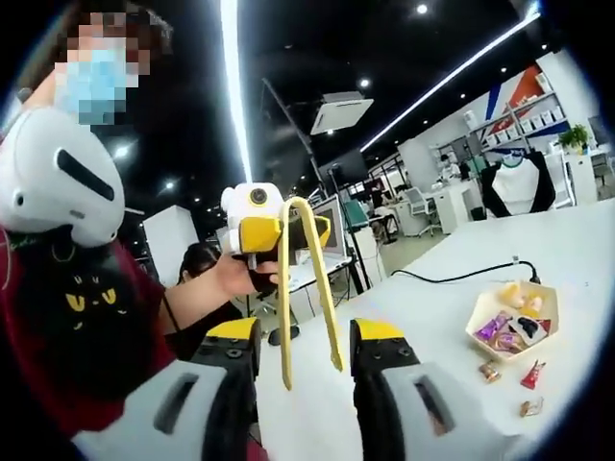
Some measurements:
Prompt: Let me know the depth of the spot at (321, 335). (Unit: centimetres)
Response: It's roughly 50.0 centimetres from the lens.

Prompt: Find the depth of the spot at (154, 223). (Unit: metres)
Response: The camera is 4.114 metres from the spot at (154, 223).

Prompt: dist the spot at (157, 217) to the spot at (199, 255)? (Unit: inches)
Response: It comes to 193.8 inches.

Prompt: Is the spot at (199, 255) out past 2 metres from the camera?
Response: no

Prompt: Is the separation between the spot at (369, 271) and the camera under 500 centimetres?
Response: yes

